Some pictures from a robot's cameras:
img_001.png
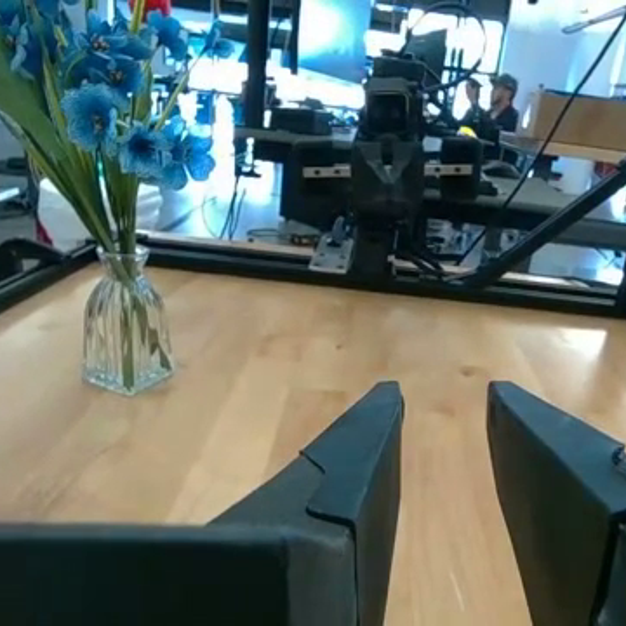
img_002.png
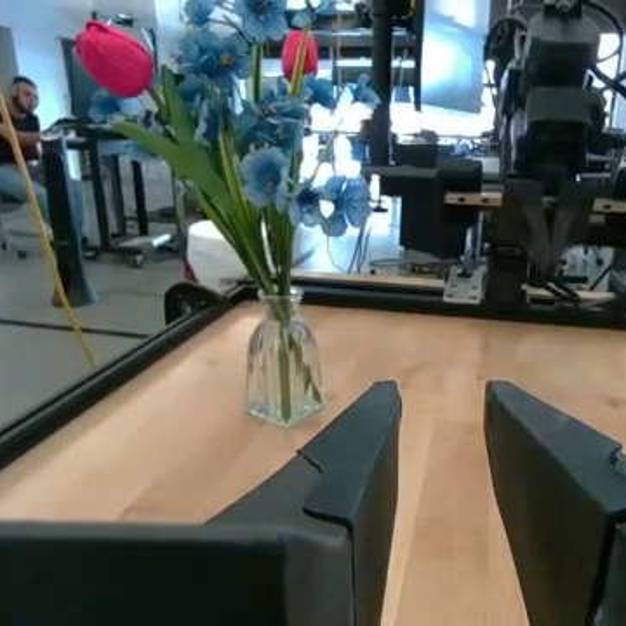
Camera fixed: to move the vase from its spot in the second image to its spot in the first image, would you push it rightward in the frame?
No.
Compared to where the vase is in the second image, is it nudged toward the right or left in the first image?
Left.
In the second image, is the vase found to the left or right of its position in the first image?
Right.
